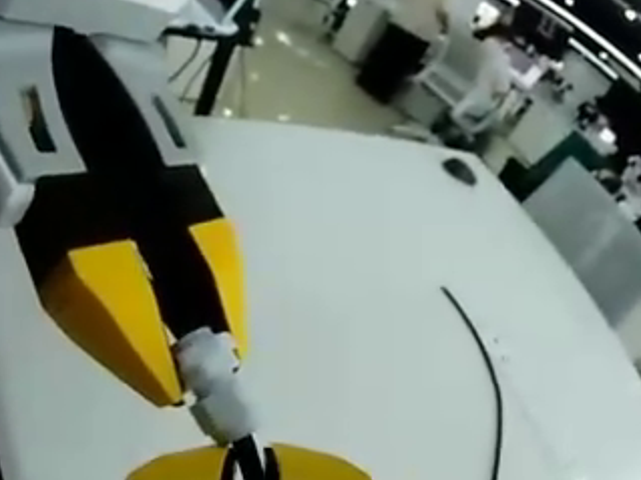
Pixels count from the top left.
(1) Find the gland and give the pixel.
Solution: <211, 380>
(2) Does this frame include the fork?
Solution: no
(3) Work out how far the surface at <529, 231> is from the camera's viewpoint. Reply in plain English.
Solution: Approximately 101 cm.
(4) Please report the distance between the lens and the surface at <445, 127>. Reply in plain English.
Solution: That's 307 cm.
